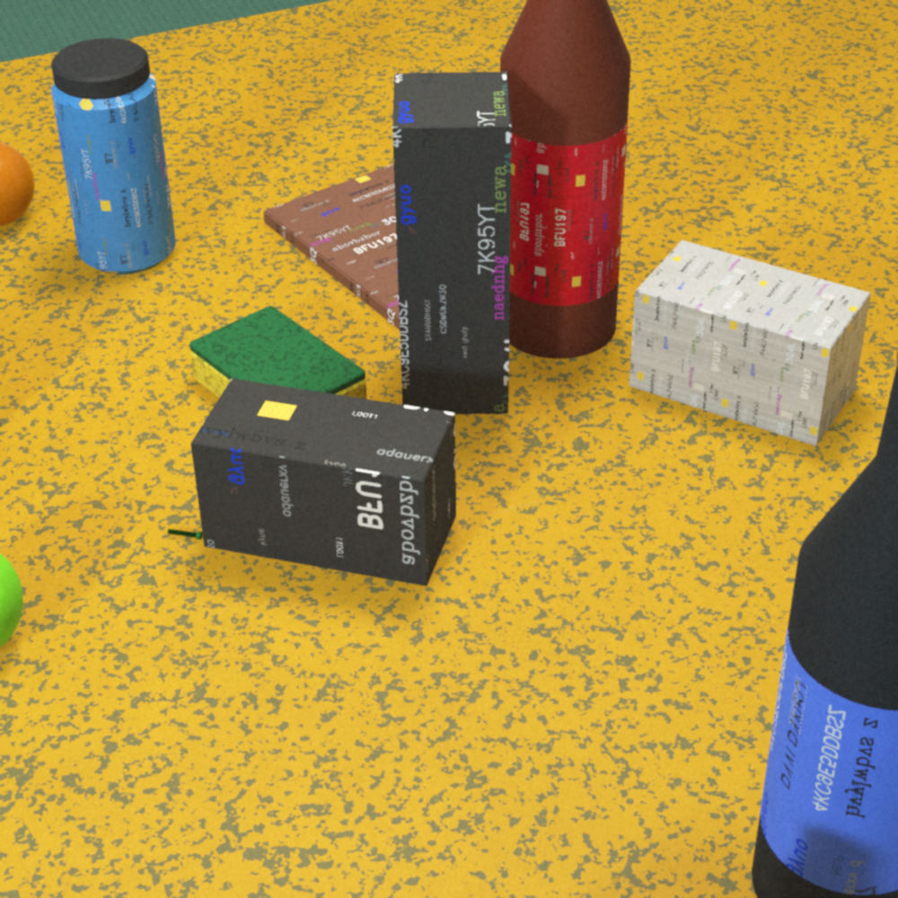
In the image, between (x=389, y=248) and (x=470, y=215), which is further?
(x=389, y=248)

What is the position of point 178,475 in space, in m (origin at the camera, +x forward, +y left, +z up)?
(1.009, 0.157, -0.015)

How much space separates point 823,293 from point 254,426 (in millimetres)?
347

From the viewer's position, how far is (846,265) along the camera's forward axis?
1178mm

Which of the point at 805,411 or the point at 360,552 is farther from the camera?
the point at 805,411

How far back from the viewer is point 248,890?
777 millimetres

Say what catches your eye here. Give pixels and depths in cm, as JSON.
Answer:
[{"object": "box", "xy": [453, 239], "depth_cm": 97.5}]

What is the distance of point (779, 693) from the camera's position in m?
0.707

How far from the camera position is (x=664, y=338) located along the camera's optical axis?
1.037 metres

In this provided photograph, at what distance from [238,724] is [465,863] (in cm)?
14.0

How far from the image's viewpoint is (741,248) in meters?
1.197

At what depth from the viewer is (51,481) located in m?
1.006

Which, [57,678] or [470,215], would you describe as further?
[470,215]

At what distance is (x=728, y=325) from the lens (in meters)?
1.007

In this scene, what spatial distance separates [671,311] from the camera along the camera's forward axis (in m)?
1.023

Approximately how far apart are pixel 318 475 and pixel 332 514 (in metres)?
0.026

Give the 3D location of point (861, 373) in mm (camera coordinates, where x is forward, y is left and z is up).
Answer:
(1080, -256, 47)

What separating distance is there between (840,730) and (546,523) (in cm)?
32.3
